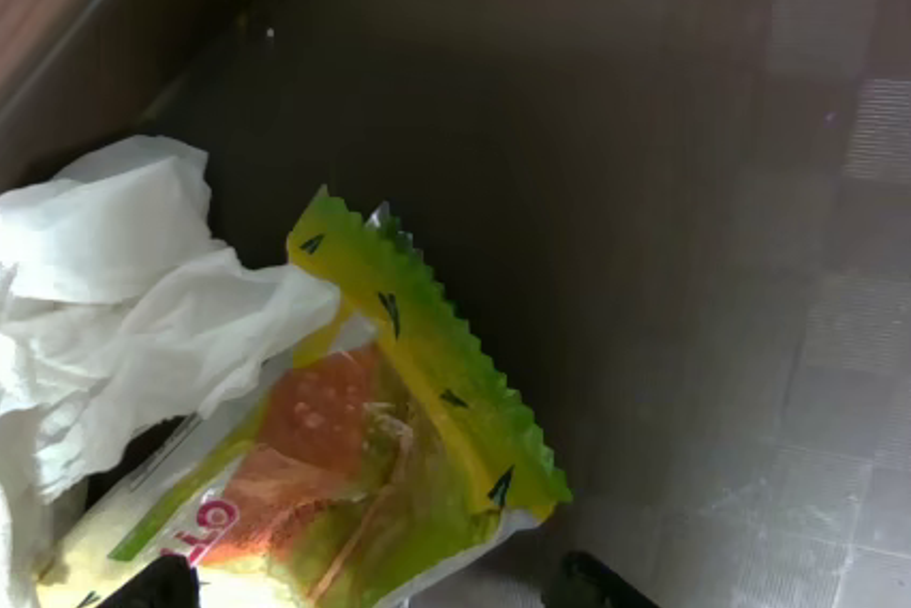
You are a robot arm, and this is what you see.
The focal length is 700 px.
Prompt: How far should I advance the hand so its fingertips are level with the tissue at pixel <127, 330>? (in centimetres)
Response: 1.9 cm

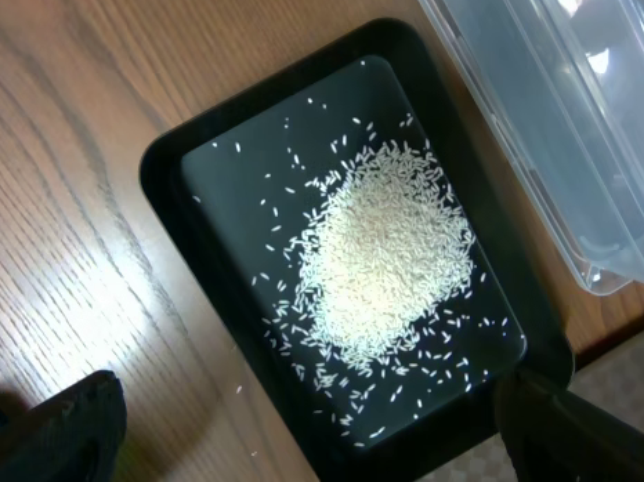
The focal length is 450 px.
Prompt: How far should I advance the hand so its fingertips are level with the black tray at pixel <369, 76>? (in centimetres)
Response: 24.5 cm

